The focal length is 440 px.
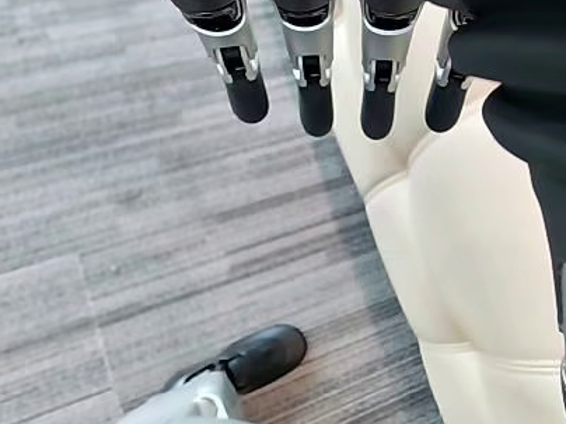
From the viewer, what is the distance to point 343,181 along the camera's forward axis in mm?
652

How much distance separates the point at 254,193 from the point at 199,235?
0.312 ft

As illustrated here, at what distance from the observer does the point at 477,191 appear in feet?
1.002

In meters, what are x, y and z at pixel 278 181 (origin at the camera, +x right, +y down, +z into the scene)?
(-0.005, -0.045, 0.650)

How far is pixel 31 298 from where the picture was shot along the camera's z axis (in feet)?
1.989

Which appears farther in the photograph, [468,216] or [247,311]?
[247,311]

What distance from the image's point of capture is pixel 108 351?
59.3 cm

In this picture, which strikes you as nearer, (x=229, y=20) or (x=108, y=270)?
(x=229, y=20)

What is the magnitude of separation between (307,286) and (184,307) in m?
0.164

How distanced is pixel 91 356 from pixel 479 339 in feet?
1.552

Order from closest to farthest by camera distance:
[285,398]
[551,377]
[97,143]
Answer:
[551,377] < [285,398] < [97,143]

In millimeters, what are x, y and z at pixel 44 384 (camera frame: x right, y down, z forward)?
(-285, 210, 584)

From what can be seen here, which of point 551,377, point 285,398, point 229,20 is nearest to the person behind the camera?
point 229,20

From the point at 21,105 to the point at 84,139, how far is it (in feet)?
0.313

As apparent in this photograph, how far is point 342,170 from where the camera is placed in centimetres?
65.6

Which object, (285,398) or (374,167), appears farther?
(285,398)

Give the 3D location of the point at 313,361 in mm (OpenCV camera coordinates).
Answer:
(42, 203, 591)

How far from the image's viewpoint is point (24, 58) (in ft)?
2.248

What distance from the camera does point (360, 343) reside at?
0.597 m

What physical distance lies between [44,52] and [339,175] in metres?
0.454

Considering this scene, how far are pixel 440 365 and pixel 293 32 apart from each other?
42.3cm

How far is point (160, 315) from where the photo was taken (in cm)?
60.4

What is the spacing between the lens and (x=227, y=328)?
1.971ft
